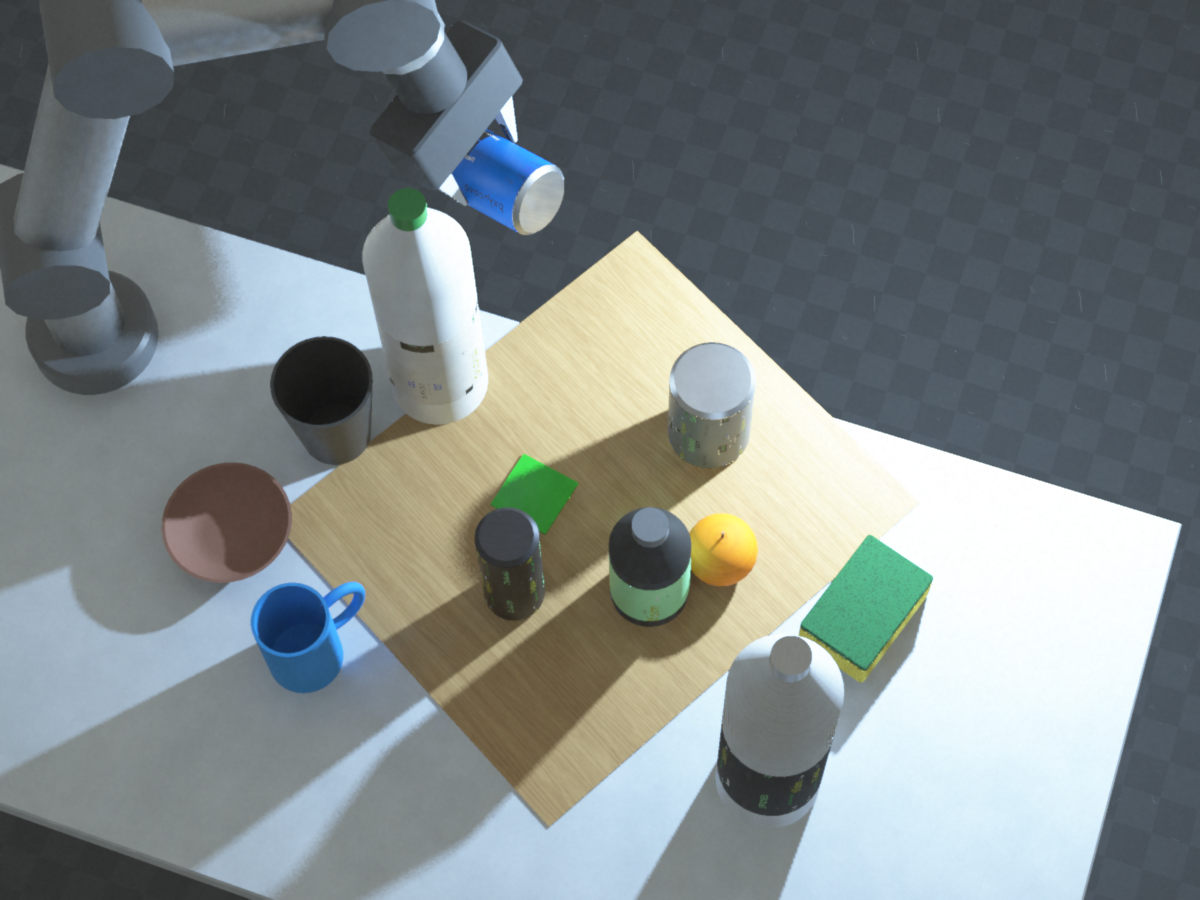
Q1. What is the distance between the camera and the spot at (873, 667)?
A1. Measured from the camera, the spot at (873, 667) is 1.87 meters away.

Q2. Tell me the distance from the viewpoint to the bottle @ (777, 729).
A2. The bottle @ (777, 729) is at a depth of 1.60 meters.

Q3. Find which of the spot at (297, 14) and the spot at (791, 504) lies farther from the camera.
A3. Between the spot at (297, 14) and the spot at (791, 504), the more distant from the lens is the spot at (791, 504).

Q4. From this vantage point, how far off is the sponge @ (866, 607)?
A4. The sponge @ (866, 607) is at a depth of 1.86 meters.

